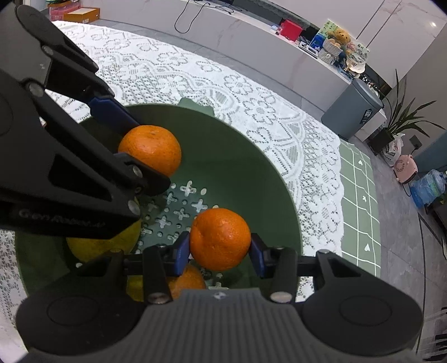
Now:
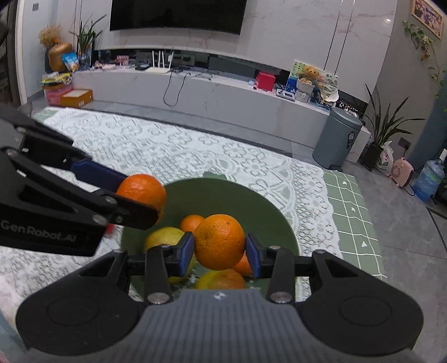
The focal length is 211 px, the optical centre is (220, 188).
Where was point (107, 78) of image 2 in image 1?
out of view
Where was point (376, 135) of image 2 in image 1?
[391, 122]
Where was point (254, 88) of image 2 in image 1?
[277, 33]
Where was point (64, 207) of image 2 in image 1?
on the gripper
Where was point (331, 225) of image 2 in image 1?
[338, 213]
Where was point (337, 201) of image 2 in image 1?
[349, 183]
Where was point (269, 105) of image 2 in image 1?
[288, 55]
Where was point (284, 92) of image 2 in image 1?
[308, 47]
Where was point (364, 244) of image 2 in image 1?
[367, 248]
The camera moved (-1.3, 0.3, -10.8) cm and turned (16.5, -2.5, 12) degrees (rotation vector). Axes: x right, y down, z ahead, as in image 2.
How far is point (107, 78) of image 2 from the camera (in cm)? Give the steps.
In image 1: out of view, so can't triangulate
Depth by eye ≈ 149.0 cm
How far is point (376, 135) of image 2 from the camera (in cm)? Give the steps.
In image 1: (391, 122)
Lens distortion: too large to triangulate
Depth by eye ≈ 137.6 cm
